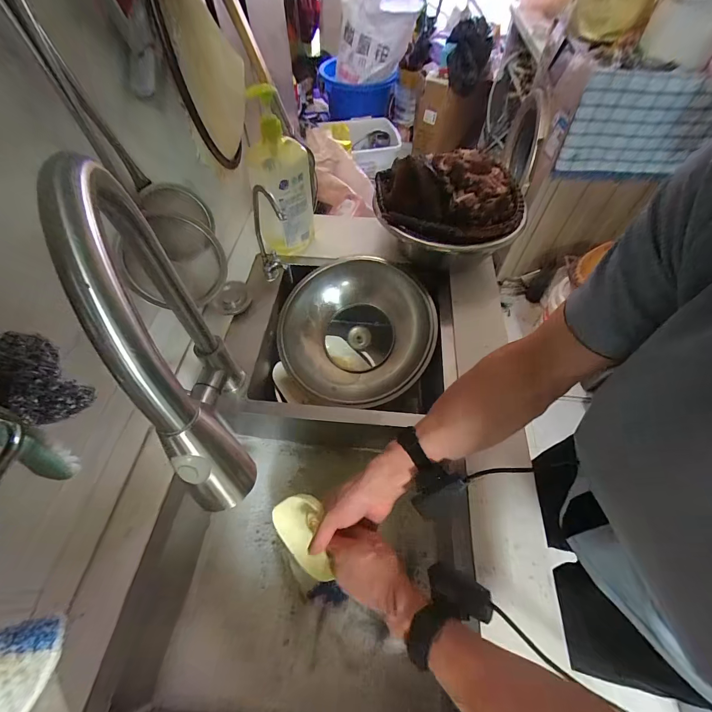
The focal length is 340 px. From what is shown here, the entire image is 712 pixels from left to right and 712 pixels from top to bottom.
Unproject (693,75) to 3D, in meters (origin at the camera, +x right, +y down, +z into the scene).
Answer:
(1.022, -0.848, 1.026)

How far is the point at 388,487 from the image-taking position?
0.440m

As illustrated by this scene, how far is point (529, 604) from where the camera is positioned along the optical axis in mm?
420

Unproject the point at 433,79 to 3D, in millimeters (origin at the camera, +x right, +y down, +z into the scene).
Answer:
(404, -1438, 1764)

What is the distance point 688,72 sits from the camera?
1027 millimetres

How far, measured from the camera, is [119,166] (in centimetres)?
40.7

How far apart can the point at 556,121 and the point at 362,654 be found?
166.5cm

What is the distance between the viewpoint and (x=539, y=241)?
143.2cm

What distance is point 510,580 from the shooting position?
1.425 ft

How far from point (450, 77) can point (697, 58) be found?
1124mm

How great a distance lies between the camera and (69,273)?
0.178 meters

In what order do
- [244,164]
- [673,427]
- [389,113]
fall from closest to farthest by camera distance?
[673,427]
[244,164]
[389,113]

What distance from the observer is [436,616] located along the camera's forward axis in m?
0.370

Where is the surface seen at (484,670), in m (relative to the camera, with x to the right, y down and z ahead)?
(0.113, 0.277, 0.298)

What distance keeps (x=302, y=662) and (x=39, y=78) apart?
736 mm

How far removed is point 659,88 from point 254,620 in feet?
5.614

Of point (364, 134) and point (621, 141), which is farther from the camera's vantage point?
point (364, 134)

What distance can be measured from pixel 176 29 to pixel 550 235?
142.8 centimetres

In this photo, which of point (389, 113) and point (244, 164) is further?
point (389, 113)

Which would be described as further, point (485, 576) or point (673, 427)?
point (485, 576)

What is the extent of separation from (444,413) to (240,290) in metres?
0.477

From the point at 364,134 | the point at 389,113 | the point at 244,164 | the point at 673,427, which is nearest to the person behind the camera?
the point at 673,427

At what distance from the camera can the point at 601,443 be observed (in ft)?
0.946
